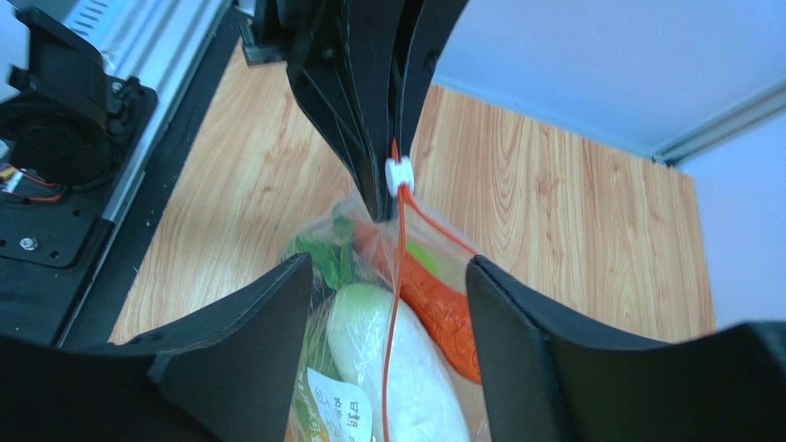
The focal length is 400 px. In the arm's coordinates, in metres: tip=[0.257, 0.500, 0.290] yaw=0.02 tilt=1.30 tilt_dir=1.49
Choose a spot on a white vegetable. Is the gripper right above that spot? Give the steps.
White vegetable: pixel (383, 368)
Going straight down, the gripper lands at: (299, 340)
Gap right in the picture ≈ 0.025 m
Gap up in the picture ≈ -0.033 m
Picture right, in the arm's axes = (cos(yaw), sin(yaw)) = (cos(0.02), sin(0.02)) = (1.000, 0.020)
Picture up, in the arm's axes = (-sin(yaw), cos(yaw)) = (-0.020, 1.000)
Move = gap right × picture right + gap up × picture up = 0.025 × (1.000, 0.020) + (-0.033) × (-0.020, 1.000) = (0.026, -0.033) m
Goal = tip + move = (0.257, 0.500) + (0.026, -0.033) = (0.283, 0.467) m
Length of the move = √(0.026² + (-0.033)²) = 0.042 m
Lined up (within 0.02 m)? 0.042 ≥ 0.02, so no
